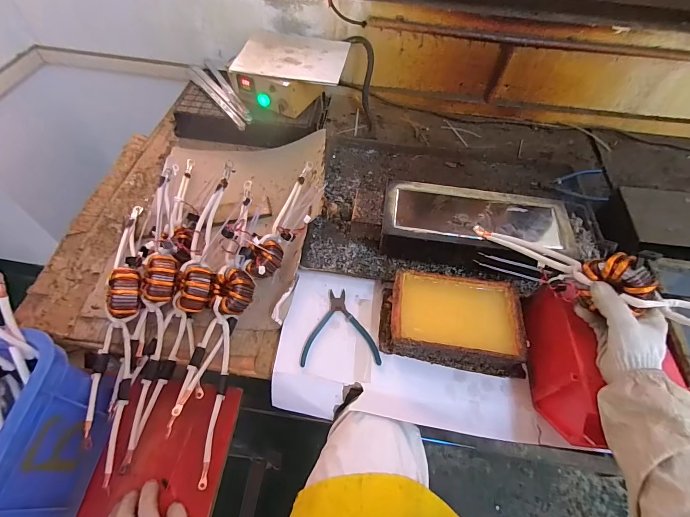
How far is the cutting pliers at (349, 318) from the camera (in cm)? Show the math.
Edge pixels: (299, 361), (382, 361)
True span parallel to the image plane ≈ 14.1 cm
Span in pixels = 382 − 299 = 83 px
Focal length ≈ 340 px
Depth = focal length × true span ÷ span in pixels = 340 × 14.1 ÷ 83 = 57.8 cm
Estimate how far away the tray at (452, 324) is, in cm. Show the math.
Edge pixels: (380, 314), (525, 332)
True span parallel to the image plane ≈ 24.0 cm
Span in pixels = √((525 − 380)² + (332 − 314)²) = 146 px
Depth = focal length × true span ÷ span in pixels = 340 × 24.0 ÷ 146 = 55.9 cm
